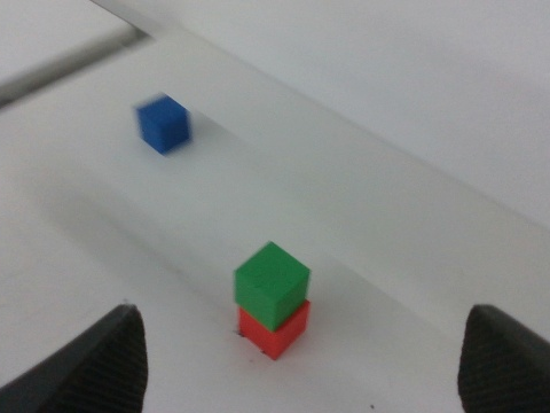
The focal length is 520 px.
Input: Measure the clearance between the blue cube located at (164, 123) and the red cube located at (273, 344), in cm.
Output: 27.3
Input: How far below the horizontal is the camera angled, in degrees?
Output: 49
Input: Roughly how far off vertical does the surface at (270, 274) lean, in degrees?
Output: 89
